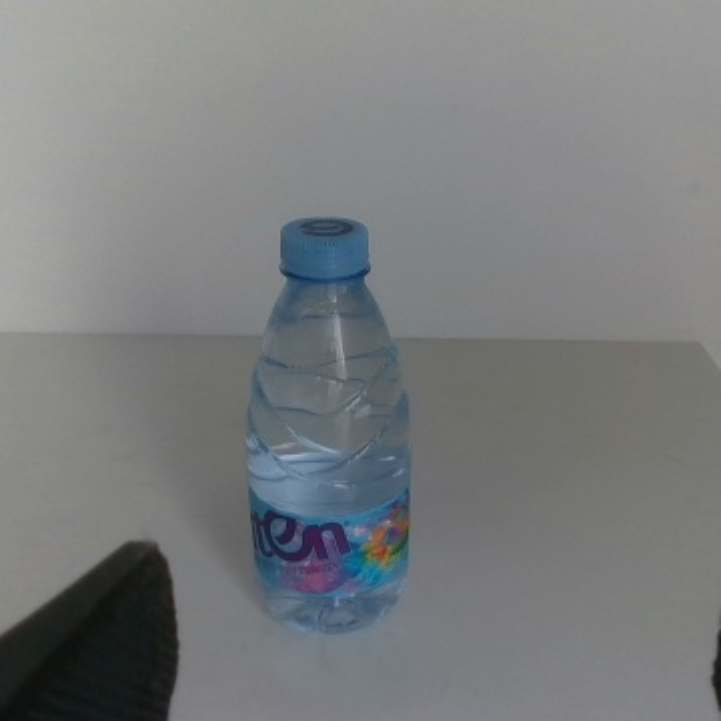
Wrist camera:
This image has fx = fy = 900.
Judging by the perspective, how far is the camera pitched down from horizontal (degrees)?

25

